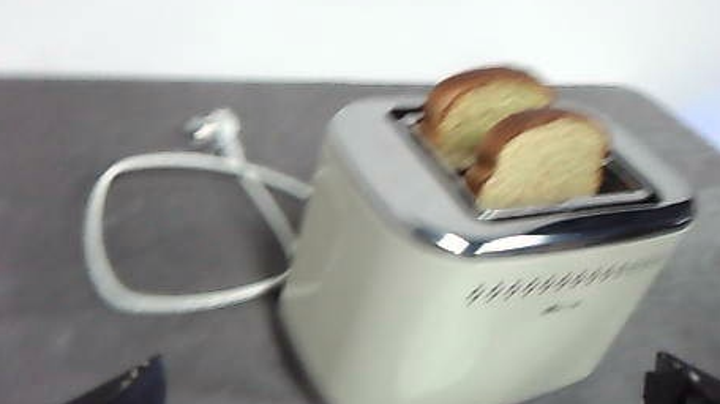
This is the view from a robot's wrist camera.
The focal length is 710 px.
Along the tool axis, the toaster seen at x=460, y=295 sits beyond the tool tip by 249 mm.
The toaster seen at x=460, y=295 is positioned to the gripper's right.
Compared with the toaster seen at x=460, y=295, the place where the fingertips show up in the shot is lower.
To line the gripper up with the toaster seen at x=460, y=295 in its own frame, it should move 28 mm right and 101 mm down.
